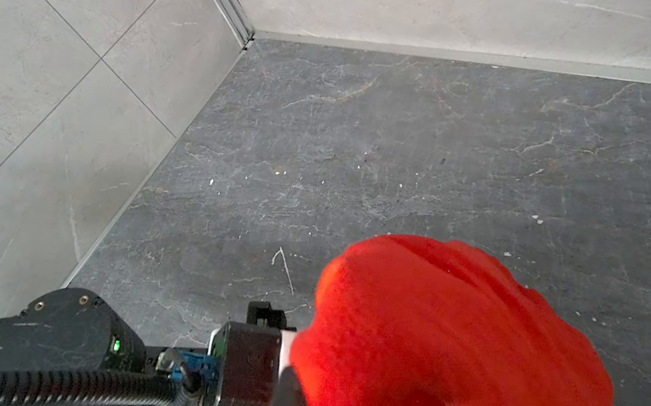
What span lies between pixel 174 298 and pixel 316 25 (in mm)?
546

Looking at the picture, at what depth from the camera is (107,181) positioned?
778 mm

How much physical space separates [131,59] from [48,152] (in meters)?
0.215

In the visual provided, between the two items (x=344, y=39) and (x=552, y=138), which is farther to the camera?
(x=344, y=39)

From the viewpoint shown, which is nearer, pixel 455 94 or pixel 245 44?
pixel 455 94

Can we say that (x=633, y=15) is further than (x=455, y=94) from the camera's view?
No

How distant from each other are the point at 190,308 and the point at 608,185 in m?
0.547

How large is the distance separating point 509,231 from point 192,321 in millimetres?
428

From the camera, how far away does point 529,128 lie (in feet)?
1.706

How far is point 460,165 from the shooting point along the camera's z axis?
531mm

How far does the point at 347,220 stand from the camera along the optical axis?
55.4 centimetres

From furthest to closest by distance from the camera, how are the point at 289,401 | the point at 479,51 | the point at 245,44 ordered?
1. the point at 245,44
2. the point at 479,51
3. the point at 289,401

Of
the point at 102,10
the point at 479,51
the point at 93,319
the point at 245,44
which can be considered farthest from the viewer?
the point at 245,44

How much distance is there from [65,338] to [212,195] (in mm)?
479

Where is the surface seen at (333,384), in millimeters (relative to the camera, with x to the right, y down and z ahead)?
(1, 33, 81)

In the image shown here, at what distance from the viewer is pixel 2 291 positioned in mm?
695

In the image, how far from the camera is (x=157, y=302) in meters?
0.606

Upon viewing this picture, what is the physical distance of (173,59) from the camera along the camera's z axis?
804mm

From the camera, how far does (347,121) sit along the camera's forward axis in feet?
2.102

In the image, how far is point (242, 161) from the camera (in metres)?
0.685

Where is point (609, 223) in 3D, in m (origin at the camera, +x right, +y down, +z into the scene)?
(0.302, 0.018, 0.438)

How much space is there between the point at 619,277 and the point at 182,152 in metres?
0.685

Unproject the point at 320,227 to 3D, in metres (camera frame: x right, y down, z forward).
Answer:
(-0.009, 0.030, 0.564)
